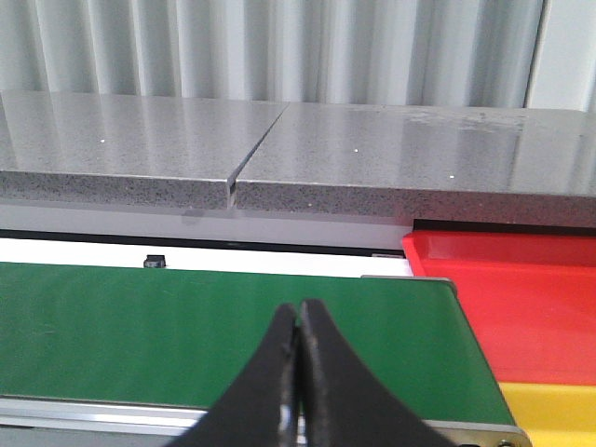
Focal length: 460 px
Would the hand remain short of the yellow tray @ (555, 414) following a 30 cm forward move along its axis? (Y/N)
N

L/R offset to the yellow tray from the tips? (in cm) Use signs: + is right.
17.9

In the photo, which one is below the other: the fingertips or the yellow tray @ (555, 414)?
the yellow tray @ (555, 414)

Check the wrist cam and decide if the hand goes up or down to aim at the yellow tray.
down

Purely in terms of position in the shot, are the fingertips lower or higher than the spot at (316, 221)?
lower

